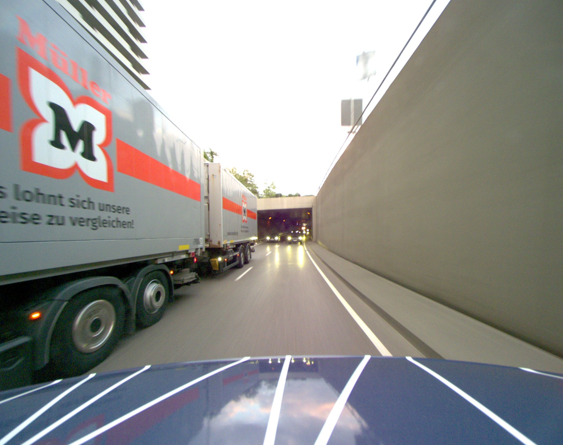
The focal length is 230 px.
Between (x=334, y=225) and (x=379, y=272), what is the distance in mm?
8018

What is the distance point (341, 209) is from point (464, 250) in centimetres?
906

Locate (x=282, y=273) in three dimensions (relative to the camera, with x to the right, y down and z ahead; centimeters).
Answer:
(7, 217, 971)

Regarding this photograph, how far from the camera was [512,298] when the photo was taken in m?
2.52

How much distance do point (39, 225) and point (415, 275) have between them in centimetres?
567

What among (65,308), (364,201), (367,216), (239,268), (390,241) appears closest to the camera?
(65,308)

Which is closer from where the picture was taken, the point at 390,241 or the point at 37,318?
the point at 37,318

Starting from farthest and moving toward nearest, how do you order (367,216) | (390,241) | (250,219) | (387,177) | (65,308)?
(250,219)
(367,216)
(387,177)
(390,241)
(65,308)

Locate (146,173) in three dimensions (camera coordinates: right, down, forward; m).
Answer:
(-2.19, -0.79, 3.98)

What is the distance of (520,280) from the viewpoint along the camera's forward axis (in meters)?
2.46

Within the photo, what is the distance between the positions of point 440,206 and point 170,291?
559cm

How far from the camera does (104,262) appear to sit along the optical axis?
2989 mm

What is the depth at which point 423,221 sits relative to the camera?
14.7 feet

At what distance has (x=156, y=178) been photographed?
426 cm

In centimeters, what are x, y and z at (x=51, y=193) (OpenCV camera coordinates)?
(-225, -27, 241)

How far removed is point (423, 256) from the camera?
4.40 m

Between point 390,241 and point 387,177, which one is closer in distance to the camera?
point 390,241

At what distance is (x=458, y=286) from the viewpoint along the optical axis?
3.40 m

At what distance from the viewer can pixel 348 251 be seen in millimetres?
10377

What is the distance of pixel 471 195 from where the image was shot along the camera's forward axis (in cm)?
327

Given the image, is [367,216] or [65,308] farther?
[367,216]

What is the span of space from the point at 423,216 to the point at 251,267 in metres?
8.90

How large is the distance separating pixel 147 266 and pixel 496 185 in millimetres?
5166
